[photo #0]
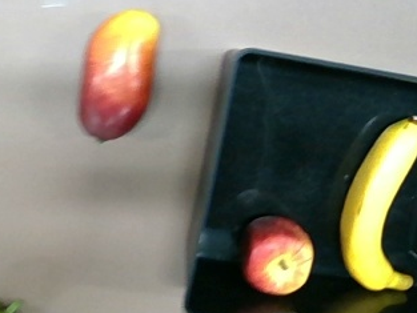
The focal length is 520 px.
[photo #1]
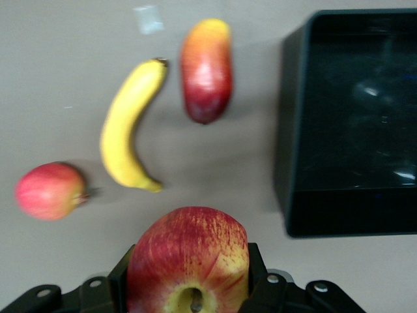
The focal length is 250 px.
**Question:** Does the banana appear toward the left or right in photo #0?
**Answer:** right

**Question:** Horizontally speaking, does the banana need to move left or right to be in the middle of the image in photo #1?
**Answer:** right

